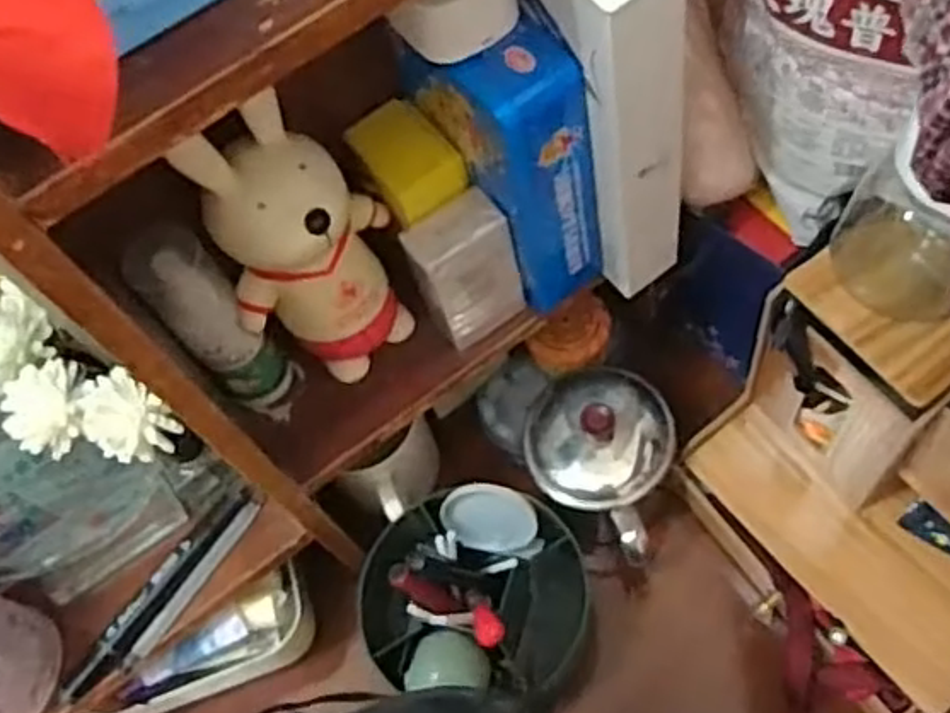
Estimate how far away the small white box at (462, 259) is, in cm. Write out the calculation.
Endpoints: (434, 212), (505, 323)
Real span ≈ 7.6 cm
Span in pixels = √((505 − 434)² + (323 − 212)²) = 132 px
Focal length ≈ 970 px
Depth = focal length × real span ÷ span in pixels = 970 × 7.6 ÷ 132 = 55.8 cm
